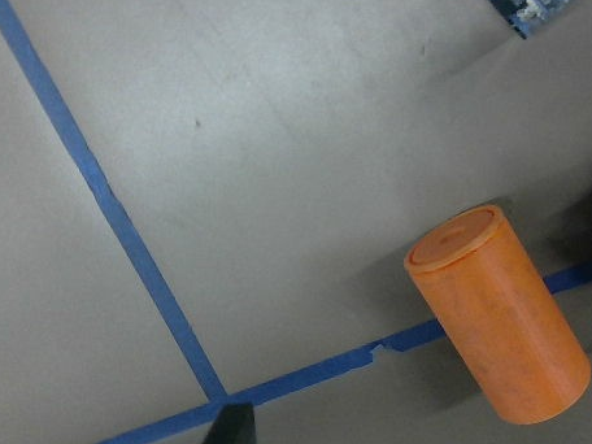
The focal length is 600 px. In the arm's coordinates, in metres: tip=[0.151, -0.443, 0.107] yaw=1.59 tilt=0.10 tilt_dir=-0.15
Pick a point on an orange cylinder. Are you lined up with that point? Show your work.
Orange cylinder: pixel (477, 277)
Going straight down, the gripper lands at: (422, 300)
Error right in the image ≈ 0.021 m
Error up in the image ≈ 0.013 m
Image right, in the arm's axes = (cos(yaw), sin(yaw)) = (cos(1.59), sin(1.59)) = (-0.019, 1.000)
Image up, in the arm's axes = (-sin(yaw), cos(yaw)) = (-1.000, -0.019)
Move = error right · image right + error up · image up = 0.021 · (-0.019, 1.000) + 0.013 · (-1.000, -0.019) = (-0.013, 0.021) m
New position = tip + move = (0.151, -0.443) + (-0.013, 0.021) = (0.138, -0.422) m
Distance to move = √((-0.013)² + 0.021²) = 0.025 m
Lined up (within 0.02 m)? 0.025 ≥ 0.02, so no
